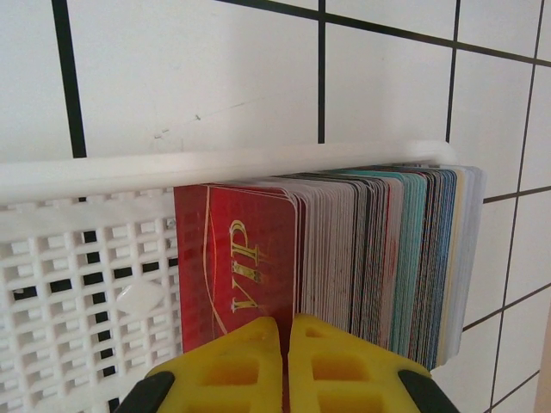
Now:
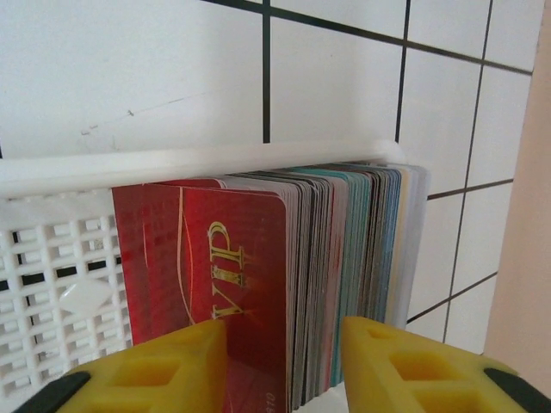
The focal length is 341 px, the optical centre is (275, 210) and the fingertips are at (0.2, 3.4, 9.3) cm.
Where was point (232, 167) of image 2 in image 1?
[287, 167]
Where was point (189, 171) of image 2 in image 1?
[244, 171]
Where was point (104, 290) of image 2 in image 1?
[157, 292]
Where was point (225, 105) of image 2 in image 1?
[283, 108]
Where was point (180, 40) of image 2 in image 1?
[241, 48]
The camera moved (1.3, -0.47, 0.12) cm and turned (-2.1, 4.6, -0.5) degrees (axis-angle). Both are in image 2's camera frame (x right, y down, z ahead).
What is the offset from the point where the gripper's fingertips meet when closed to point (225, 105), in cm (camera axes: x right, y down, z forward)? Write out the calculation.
Same point in image 1: (283, 108)
Lens distortion: small
Corrected for the turn = (283, 108) rotated by (2.1, -4.6, 0.5) degrees = (256, 94)
Disparity in x = 256 - 225 = 31 px
Pixels from centre = 256 - 275 = -19 px
Depth = (focal length * move right - pixels from centre * move ahead) / disparity = (341 * 1.3 - (-19) * 0.12) / 31 = (443.3 - (-2.28)) / 31 = 445.58 / 31 = 14.4 cm
Right of the camera = (x - centre x) * depth / focal length = (225 - 275) * 14.4 / 341 = -2.1 cm
Down from the camera = (y - centre y) * depth / focal length = (105 - 210) * 14.4 / 341 = -4.4 cm
Offset = (right, down, depth) - fingertips = (-2.1, -4.4, 14.4) - (0.2, 3.4, 9.3) = (-2.3, -7.8, 5.1) cm
Is that point where the fingertips would close? no
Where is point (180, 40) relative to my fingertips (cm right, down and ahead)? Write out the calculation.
Same point in image 1: (241, 48)
Lens distortion: small
Corrected for the turn = (241, 48) rotated by (2.1, -4.6, 0.5) degrees = (214, 30)
Disparity in x = 214 - 180 = 34 px
Pixels from centre = 214 - 275 = -61 px
Depth = (focal length * move right - pixels from centre * move ahead) / disparity = (341 * 1.3 - (-61) * 0.12) / 34 = (443.3 - (-7.32)) / 34 = 450.62 / 34 = 13.3 cm
Right of the camera = (x - centre x) * depth / focal length = (180 - 275) * 13.3 / 341 = -3.7 cm
Down from the camera = (y - centre y) * depth / focal length = (40 - 210) * 13.3 / 341 = -6.6 cm
Offset = (right, down, depth) - fingertips = (-3.7, -6.6, 13.3) - (0.2, 3.4, 9.3) = (-3.9, -10.0, 4.0) cm
Is that point where the fingertips would close? no
